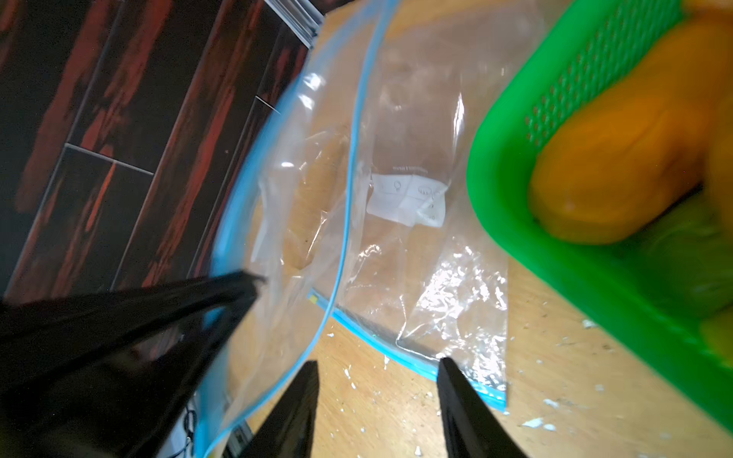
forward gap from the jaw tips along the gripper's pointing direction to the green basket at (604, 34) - 5 in
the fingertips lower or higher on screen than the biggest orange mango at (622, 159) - Lower
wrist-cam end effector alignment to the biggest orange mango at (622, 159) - Right by 6 in; up by 2 in
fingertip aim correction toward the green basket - Right by 6 in; up by 5 in
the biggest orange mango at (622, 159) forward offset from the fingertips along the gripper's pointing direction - 3 in
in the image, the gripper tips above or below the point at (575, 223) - Below
